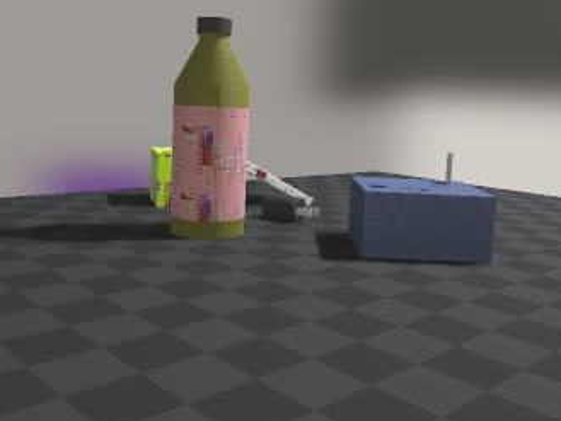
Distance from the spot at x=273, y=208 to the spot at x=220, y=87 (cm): 15.6
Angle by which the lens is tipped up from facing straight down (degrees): 80
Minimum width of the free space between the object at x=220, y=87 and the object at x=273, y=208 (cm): 5.3
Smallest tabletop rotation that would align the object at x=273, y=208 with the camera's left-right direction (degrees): 40
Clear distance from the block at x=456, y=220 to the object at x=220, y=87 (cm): 9.6
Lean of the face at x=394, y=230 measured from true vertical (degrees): 0
